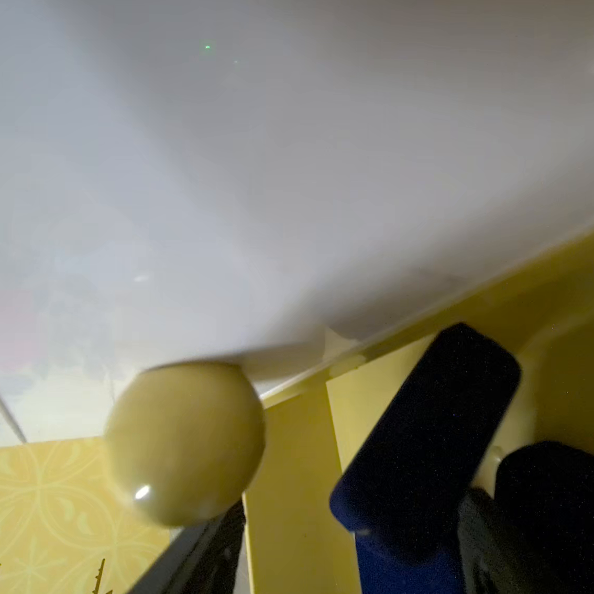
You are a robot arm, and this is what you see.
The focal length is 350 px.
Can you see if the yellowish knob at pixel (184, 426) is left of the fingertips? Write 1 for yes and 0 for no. 1
